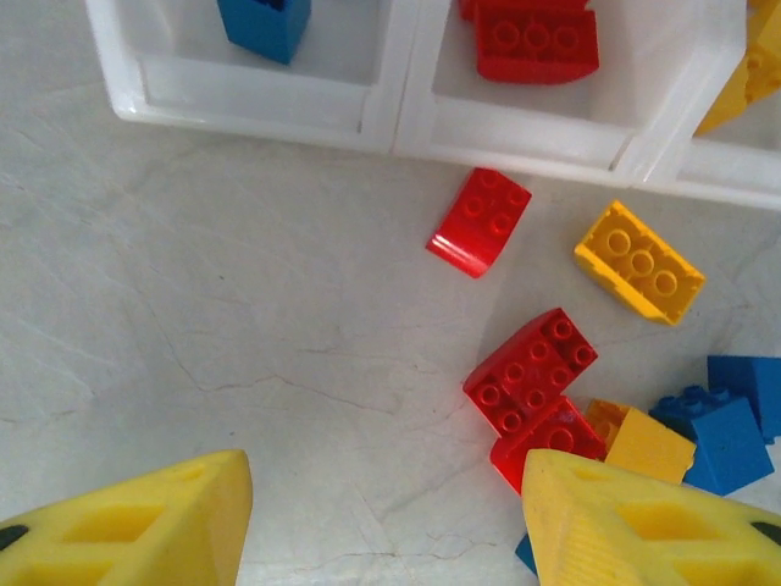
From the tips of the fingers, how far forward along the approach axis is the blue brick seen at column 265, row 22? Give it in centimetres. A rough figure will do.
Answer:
17 centimetres
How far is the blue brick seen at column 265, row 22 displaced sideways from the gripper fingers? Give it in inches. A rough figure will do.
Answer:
2 inches left
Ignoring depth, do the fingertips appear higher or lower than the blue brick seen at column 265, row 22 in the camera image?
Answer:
lower
